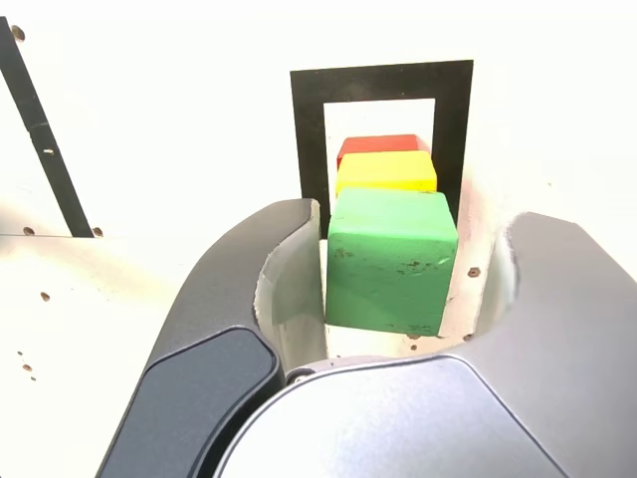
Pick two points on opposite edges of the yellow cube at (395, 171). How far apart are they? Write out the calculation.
True size ≈ 4.1 cm
Edge pixels: (337, 174), (434, 170)
Size in pixels = sqrt((434 - 337)^2 + (174 - 170)^2) = 97 px
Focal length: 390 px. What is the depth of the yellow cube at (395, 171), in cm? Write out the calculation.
Depth = focal length * true size / size in pixels = 390 * 4.1 / 97 = 16.5 cm
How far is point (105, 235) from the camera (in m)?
0.30
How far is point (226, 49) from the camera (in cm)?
21.8
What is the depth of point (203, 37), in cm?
21.7
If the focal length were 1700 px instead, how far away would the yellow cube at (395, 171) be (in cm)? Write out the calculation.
Depth = focal length * true size / size in pixels = 1700 * 4.1 / 97 = 71.9 cm
